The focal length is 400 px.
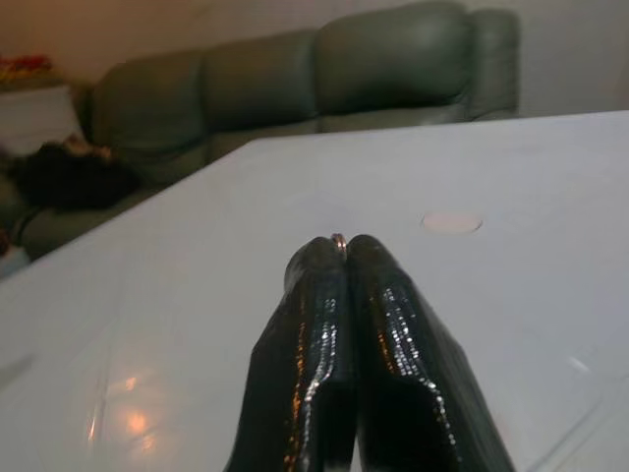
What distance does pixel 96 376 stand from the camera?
0.21 m

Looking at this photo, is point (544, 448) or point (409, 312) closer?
point (409, 312)

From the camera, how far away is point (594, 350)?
0.599ft

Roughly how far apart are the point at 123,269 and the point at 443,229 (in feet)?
0.86

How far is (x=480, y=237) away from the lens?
29.4 cm

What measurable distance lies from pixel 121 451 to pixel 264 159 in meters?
0.54

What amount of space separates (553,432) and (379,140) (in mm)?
583

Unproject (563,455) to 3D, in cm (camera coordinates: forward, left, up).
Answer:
(14.0, -8.8, -7.9)

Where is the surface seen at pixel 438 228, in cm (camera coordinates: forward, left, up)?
(31.5, -9.8, 0.1)

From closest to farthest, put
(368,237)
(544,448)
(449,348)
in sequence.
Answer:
(449,348) → (368,237) → (544,448)

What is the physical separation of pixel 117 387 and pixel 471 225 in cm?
26.2

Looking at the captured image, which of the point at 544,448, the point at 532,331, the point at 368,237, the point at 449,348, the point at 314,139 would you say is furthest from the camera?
the point at 314,139

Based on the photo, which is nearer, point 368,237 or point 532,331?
point 368,237

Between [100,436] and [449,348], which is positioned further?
[100,436]

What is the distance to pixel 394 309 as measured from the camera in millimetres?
66

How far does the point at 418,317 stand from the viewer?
6.5cm

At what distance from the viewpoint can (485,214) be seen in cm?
32.7

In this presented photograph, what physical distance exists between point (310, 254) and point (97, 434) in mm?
156

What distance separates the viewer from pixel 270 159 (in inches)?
25.67

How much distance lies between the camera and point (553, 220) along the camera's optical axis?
0.30 metres

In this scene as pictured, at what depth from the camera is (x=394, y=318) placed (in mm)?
65

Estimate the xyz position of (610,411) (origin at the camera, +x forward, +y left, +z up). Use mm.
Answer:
(154, -114, -70)

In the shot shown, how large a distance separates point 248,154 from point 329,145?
0.14 meters
